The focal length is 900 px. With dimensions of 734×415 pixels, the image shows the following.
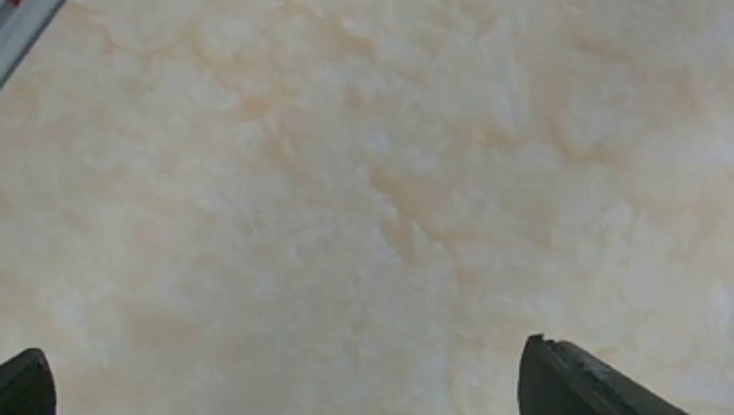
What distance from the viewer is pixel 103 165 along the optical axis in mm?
448

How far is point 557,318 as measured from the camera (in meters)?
0.455

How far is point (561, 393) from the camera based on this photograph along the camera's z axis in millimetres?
131

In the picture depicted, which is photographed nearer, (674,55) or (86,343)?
(86,343)

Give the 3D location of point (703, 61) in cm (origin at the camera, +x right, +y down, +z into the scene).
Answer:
(17.6, -7.6, 49.3)

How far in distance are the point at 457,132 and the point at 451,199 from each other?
0.035 m

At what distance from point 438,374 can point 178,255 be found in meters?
0.141

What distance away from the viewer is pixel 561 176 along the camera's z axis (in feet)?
1.546

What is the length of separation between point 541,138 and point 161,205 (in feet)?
0.646

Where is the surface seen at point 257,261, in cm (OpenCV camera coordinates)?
(-5.5, 2.7, 44.5)

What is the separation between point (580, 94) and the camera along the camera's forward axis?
1.581ft

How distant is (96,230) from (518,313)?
0.700ft

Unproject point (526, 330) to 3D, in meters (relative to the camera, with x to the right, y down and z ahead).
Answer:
(0.078, 0.061, 0.451)

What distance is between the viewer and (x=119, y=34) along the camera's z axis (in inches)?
18.27

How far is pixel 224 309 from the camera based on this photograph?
1.438ft

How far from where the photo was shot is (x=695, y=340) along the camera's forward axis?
45.9 cm

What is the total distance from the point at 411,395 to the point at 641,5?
24.1 cm

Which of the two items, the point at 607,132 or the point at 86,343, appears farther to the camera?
the point at 607,132

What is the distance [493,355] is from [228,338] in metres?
0.130

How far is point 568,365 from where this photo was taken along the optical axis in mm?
135
